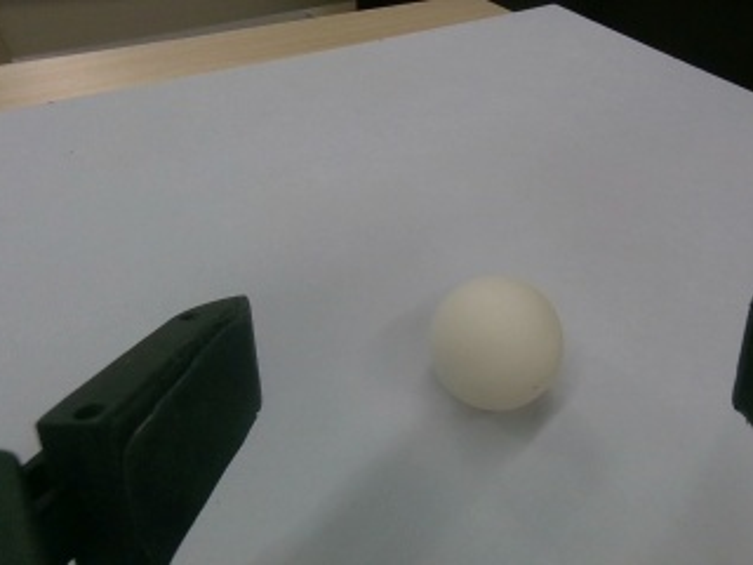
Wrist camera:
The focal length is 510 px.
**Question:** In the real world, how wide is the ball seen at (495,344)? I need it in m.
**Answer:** roughly 0.038 m

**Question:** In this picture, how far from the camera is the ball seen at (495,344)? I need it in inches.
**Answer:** roughly 5.4 in

